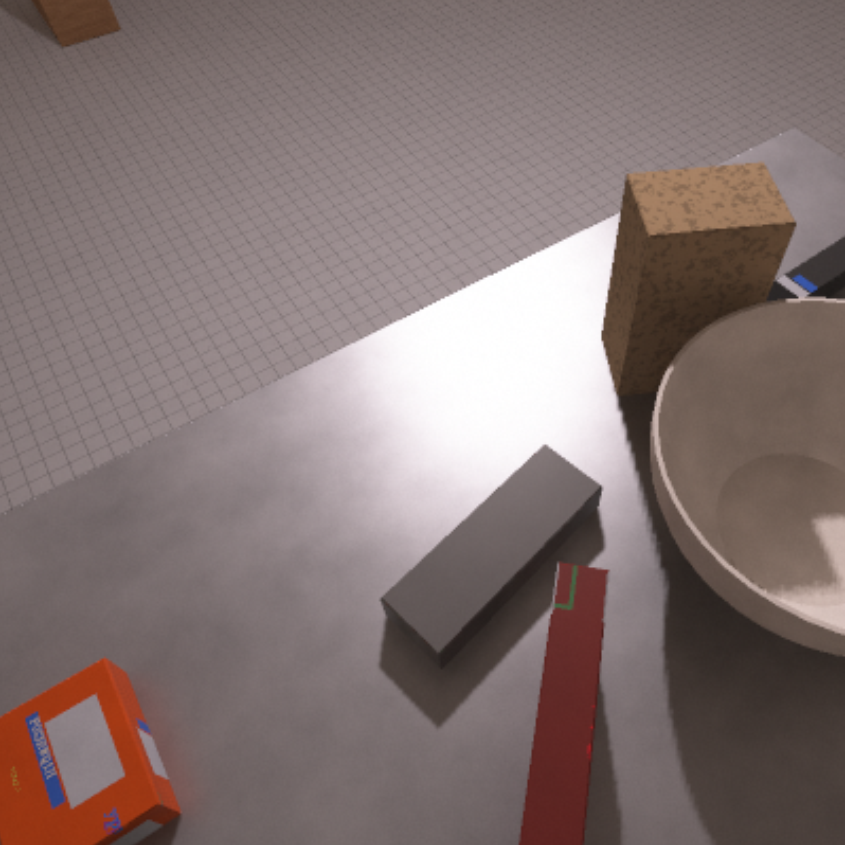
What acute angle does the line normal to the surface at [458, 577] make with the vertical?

approximately 0 degrees

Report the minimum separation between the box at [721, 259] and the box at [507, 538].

approximately 63 mm

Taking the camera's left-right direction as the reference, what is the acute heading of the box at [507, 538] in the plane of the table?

approximately 44 degrees

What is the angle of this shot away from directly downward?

approximately 36 degrees

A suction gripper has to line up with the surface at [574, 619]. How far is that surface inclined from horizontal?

approximately 0 degrees

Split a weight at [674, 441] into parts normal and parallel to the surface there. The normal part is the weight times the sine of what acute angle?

approximately 31 degrees

